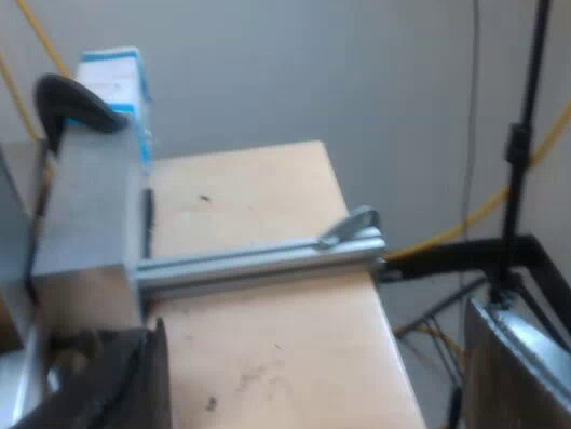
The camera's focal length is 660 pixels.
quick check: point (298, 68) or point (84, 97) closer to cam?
That would be point (84, 97).
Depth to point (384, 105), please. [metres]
The camera is 1.46 metres from point (384, 105).
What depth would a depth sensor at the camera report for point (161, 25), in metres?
Around 1.30 metres.
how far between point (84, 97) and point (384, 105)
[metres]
Around 0.84 metres, point to point.
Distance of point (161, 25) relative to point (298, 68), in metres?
roughly 0.29 metres
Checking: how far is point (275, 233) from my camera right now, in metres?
Looks like 0.73 metres.
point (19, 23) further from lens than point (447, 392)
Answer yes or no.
No.
